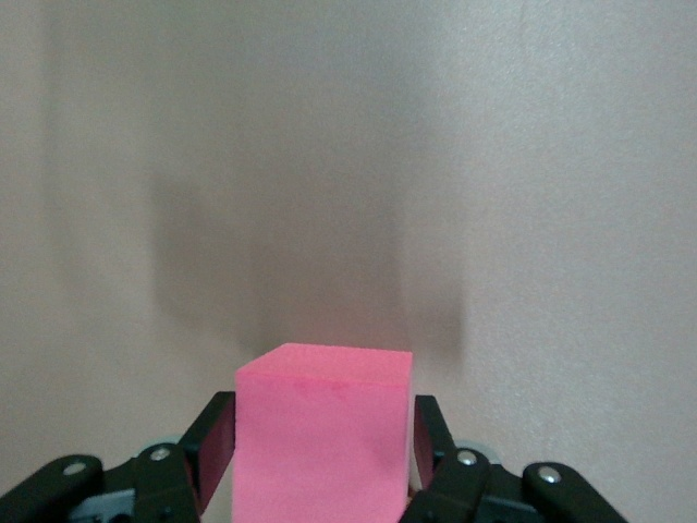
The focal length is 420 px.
Operator: fingertips to the red block at pixel x=323, y=436 under 1 centimeter? Write 1 for yes and 0 for no.
Robot: 0
